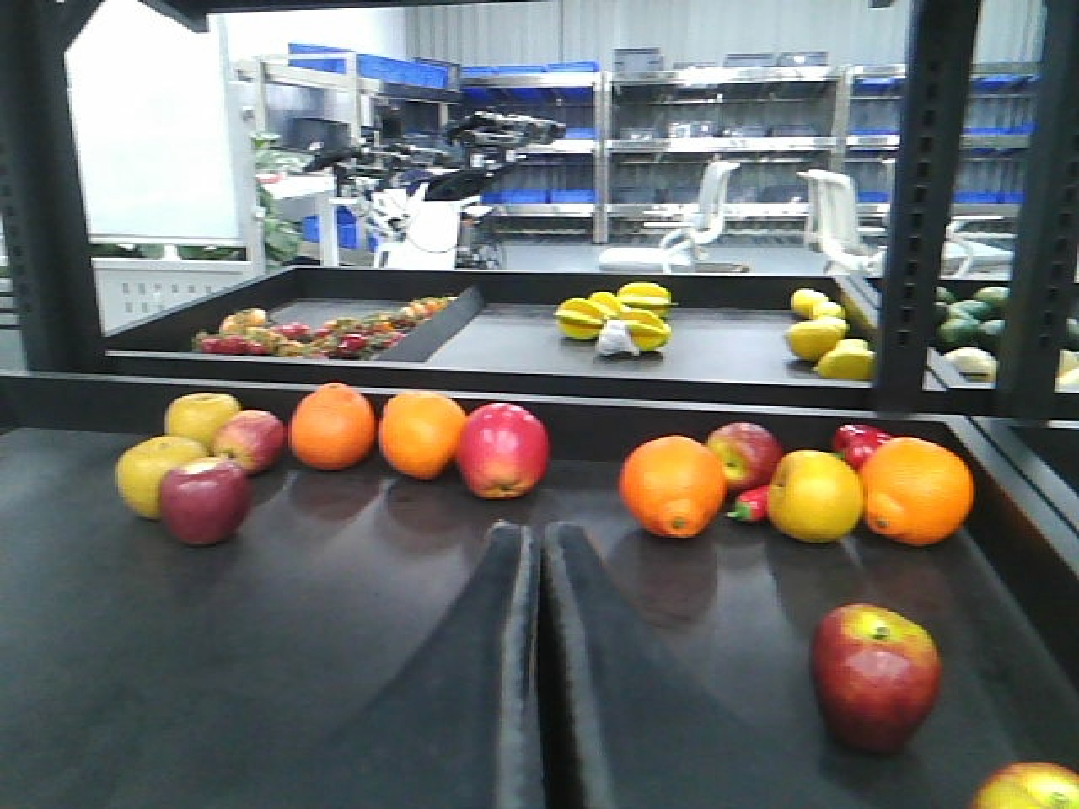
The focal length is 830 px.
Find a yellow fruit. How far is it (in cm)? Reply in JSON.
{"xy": [815, 489], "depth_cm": 73.2}
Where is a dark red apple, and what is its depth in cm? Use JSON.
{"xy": [208, 489], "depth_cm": 75.0}
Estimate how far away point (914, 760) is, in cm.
50.0
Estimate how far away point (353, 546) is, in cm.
76.8
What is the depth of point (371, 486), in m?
0.90
